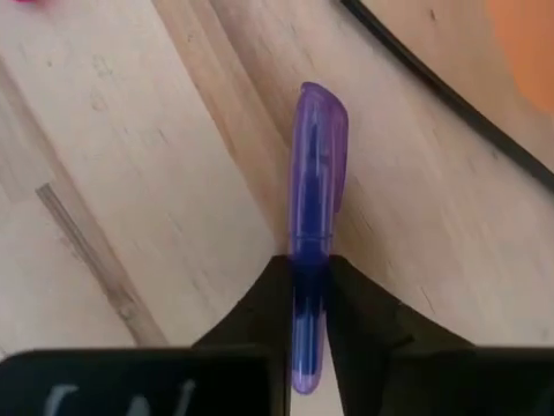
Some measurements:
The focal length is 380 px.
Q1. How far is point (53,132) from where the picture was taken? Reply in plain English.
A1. Seen from the camera, point (53,132) lies at a depth of 96 millimetres.

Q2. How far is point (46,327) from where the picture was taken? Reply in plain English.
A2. Seen from the camera, point (46,327) lies at a depth of 107 millimetres.

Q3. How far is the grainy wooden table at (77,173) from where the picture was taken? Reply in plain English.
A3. Seen from the camera, the grainy wooden table at (77,173) lies at a depth of 98 millimetres.

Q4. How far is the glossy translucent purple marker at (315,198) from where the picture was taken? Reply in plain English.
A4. Seen from the camera, the glossy translucent purple marker at (315,198) lies at a depth of 92 millimetres.

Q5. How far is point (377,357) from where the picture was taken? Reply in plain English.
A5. Seen from the camera, point (377,357) lies at a depth of 62 millimetres.

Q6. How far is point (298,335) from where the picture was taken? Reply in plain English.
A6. Seen from the camera, point (298,335) lies at a depth of 100 millimetres.

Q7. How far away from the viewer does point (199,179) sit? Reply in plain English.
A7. The depth of point (199,179) is 99 millimetres.

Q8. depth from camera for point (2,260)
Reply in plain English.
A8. The distance from the camera to point (2,260) comes out to 103 millimetres.

